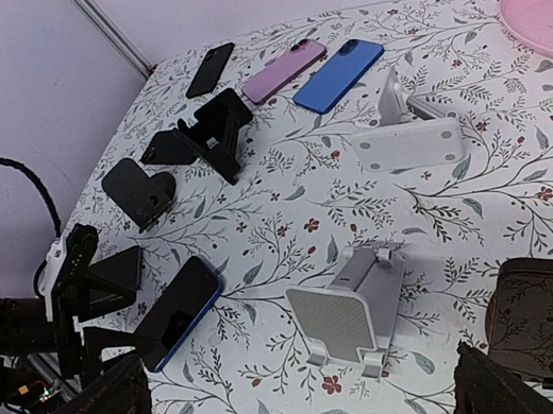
the surface at (146, 234) depth (from camera) - 52 centimeters
range the surface at (500, 331) to the surface at (406, 375) - 12 centimeters
farther of the surface at (500, 331) and the surface at (513, 102) - the surface at (513, 102)
the surface at (185, 188)-to-surface at (99, 160) depth gap - 21 centimeters
distance from the surface at (185, 188) to the surface at (513, 102) - 46 centimeters
depth to the surface at (390, 323) - 29 centimeters
depth to the surface at (406, 375) - 27 centimeters
